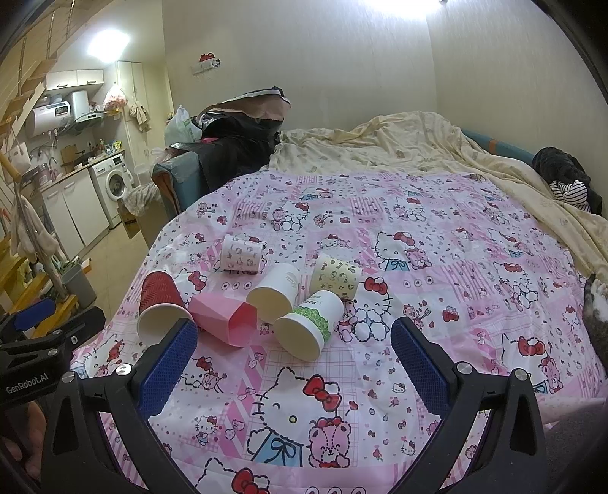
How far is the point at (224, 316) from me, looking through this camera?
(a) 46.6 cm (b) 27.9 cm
(b)
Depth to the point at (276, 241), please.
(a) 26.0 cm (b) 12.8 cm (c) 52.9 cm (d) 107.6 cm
(c)
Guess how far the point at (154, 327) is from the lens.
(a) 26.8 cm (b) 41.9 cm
(a)
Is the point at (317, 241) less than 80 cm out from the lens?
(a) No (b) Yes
(b)
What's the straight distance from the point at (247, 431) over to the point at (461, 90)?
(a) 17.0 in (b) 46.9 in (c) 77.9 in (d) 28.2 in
(c)
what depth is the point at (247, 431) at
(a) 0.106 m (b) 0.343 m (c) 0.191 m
(c)
